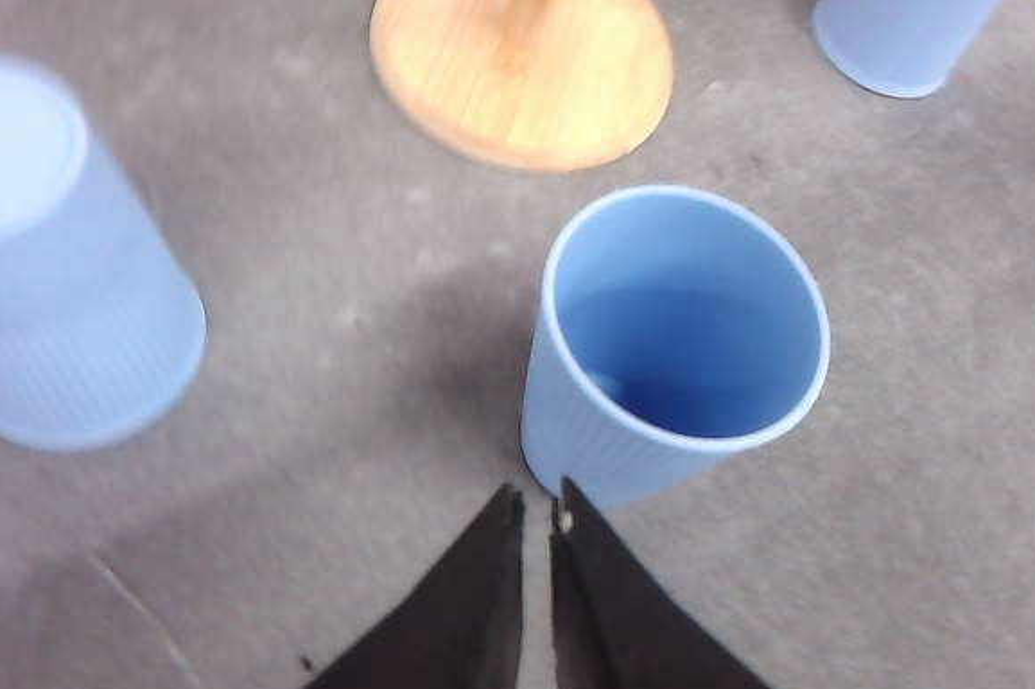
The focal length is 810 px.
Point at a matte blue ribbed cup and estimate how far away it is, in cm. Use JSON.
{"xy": [680, 350], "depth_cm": 29.9}
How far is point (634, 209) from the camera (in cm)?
24.9
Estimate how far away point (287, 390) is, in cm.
30.9
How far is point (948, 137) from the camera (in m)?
0.448
